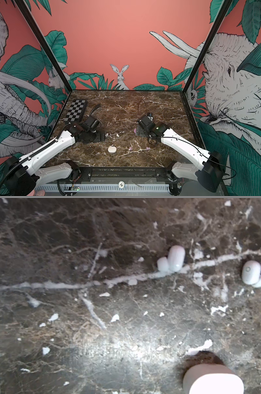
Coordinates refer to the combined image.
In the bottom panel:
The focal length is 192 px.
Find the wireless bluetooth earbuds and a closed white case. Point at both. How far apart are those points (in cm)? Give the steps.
Wireless bluetooth earbuds: at (251, 273), depth ≈ 18.4 cm
Closed white case: at (214, 388), depth ≈ 18.9 cm
Difference in the image plane ≈ 11.1 cm
Depth difference = 18.9 - 18.4 = 0.5 cm
Total distance = √(difference in the image plane² + depth difference²) = √(11.1² + 0.5²) = 11.1 cm
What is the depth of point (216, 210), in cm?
17.9
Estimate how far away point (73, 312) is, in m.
0.176
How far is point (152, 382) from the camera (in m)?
0.204
